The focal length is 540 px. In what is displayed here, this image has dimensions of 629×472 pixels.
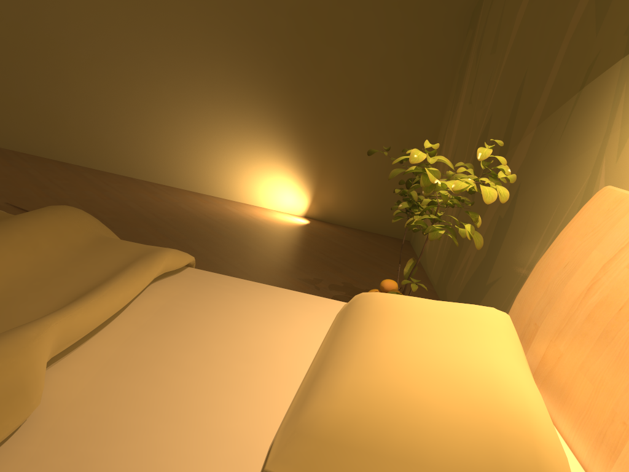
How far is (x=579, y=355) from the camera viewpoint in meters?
1.20

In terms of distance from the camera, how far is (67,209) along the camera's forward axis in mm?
1580

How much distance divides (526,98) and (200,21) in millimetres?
2660

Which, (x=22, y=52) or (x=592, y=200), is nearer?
(x=592, y=200)

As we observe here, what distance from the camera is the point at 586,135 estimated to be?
1813mm

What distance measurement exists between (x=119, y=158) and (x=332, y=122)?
1.74 metres

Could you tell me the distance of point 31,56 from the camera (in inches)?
167

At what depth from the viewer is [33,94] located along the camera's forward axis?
4.31m

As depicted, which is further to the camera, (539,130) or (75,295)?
(539,130)

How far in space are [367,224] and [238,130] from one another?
1.28m

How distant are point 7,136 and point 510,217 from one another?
13.0 ft

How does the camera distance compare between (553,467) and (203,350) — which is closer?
(553,467)

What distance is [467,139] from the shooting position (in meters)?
3.34

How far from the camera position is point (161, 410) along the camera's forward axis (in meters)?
0.93

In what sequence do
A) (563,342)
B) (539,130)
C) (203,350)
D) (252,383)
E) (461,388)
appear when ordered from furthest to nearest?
(539,130) → (563,342) → (203,350) → (252,383) → (461,388)

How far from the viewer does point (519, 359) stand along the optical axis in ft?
3.47

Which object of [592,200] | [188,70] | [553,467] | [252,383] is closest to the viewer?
[553,467]

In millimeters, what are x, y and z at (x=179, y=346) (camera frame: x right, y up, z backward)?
(-285, -234, -1150)

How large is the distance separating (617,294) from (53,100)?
14.2 feet

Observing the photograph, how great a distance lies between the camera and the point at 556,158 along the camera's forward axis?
201cm

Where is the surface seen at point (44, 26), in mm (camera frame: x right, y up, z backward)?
(-2073, 1606, -4184)

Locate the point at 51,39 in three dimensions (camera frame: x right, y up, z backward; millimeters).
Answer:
(-2026, 1519, -4202)

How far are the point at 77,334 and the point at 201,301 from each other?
0.45m
